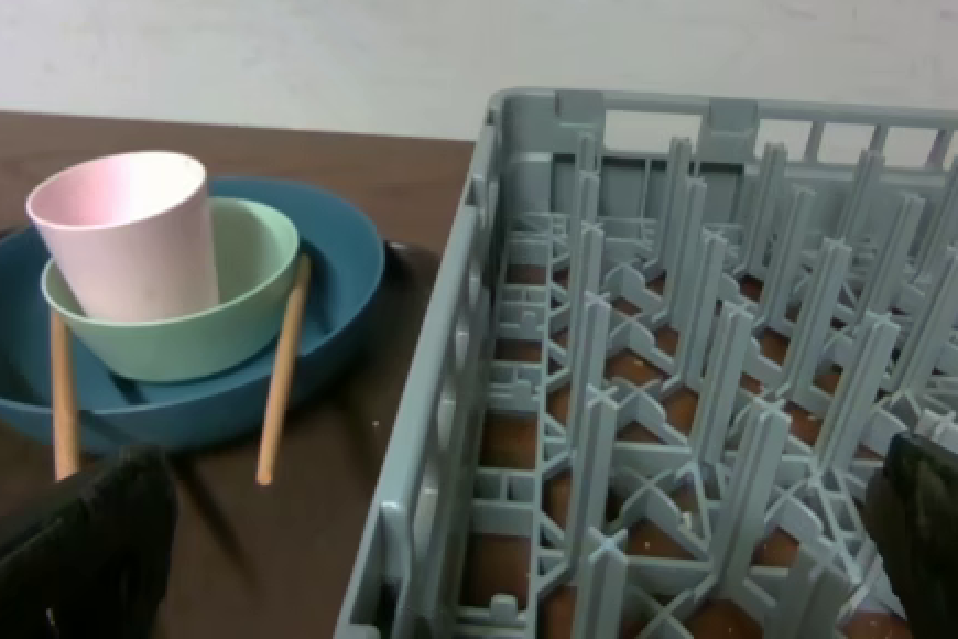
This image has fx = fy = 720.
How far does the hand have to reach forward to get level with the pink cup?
7.8 inches
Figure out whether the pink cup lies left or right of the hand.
left
